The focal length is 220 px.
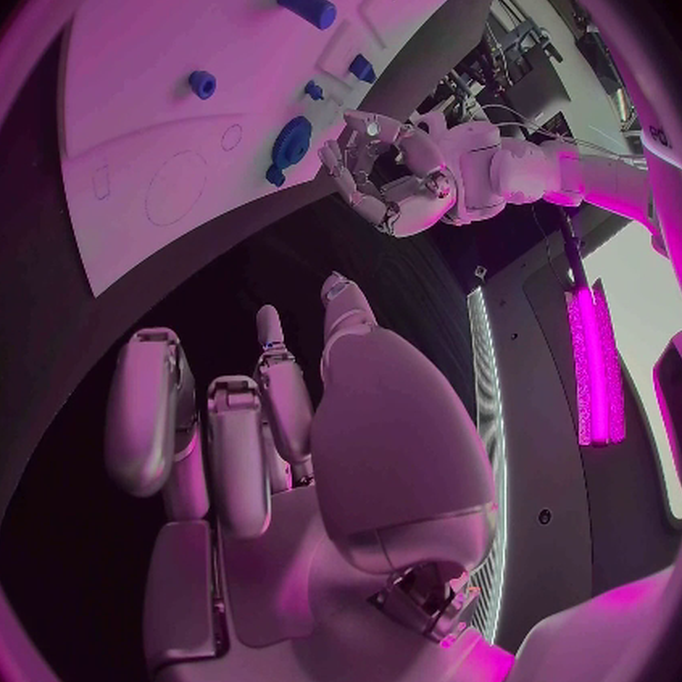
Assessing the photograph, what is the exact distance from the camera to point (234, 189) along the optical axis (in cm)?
21.5

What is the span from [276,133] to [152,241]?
16.2cm

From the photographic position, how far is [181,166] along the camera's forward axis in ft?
0.415

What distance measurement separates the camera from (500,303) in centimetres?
228.6

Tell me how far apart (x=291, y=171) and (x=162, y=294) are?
0.794ft

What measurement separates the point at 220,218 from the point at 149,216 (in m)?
0.131

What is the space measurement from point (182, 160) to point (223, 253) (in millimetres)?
216

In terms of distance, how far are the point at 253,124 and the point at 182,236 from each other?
0.127 m

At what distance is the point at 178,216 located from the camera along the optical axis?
0.162 m

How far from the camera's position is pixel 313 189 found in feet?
1.578

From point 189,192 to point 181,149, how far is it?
4.5cm

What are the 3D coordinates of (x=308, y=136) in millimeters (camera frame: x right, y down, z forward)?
(-38, -210, 233)

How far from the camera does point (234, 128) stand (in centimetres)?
14.6

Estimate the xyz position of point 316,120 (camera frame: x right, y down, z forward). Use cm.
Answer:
(-2.9, -24.3, 24.2)

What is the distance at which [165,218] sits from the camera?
0.481 ft

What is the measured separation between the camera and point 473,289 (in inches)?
111.24

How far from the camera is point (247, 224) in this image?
335mm

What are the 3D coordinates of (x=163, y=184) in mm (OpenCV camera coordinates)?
(-138, -103, 121)
